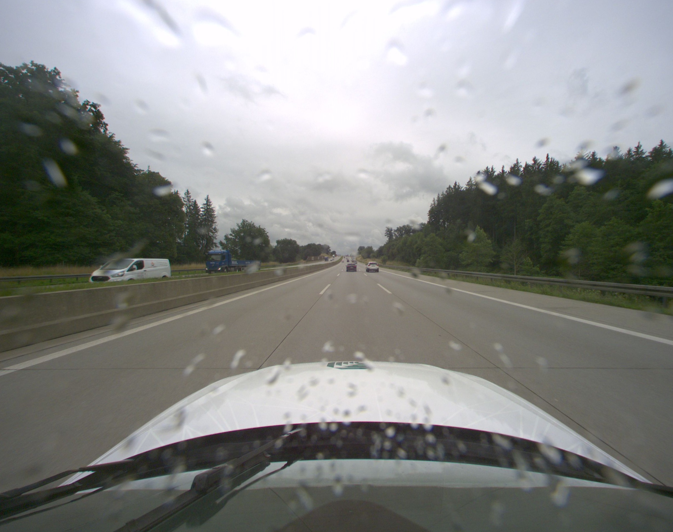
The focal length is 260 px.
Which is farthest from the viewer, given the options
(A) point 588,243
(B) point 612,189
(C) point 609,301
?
(B) point 612,189

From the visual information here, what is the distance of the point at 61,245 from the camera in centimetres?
3570

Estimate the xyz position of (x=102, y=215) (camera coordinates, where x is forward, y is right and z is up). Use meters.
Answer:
(39.82, -34.32, 7.28)

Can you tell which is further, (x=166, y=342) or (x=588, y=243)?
(x=588, y=243)

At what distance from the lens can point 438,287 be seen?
50.6ft

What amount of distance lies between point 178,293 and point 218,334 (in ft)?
17.9

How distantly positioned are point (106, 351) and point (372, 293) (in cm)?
1029

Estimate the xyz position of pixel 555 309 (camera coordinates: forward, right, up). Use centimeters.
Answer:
(795, 680, -134)

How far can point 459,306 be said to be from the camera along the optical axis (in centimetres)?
896

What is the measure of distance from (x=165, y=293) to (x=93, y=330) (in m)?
2.94

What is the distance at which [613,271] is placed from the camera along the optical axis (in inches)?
1227

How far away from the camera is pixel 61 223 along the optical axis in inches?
1423

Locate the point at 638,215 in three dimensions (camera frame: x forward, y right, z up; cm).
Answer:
(4888, 5858, 972)

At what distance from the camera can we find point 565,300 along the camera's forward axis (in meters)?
9.86

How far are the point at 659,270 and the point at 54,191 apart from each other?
7351 cm

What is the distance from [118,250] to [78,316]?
145ft

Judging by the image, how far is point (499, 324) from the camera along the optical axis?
6.25m

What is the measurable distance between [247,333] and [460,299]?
8480mm

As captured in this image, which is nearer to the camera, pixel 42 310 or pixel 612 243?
pixel 42 310

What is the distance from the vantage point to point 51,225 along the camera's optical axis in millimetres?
41367

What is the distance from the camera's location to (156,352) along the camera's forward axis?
185 inches

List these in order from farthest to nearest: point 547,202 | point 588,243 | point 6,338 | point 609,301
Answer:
point 547,202 > point 588,243 > point 609,301 > point 6,338

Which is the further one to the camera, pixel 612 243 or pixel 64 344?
pixel 612 243
